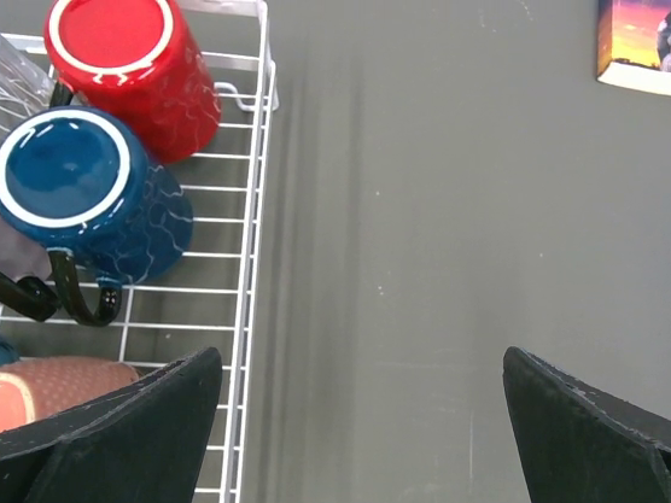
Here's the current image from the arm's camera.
Edge to edge, the dark blue mug located at column 76, row 183 spans 7.4 cm.
Measured point to point, the dark blue mug located at column 76, row 183 and the red mug located at column 127, row 54 are 8.4 cm apart.
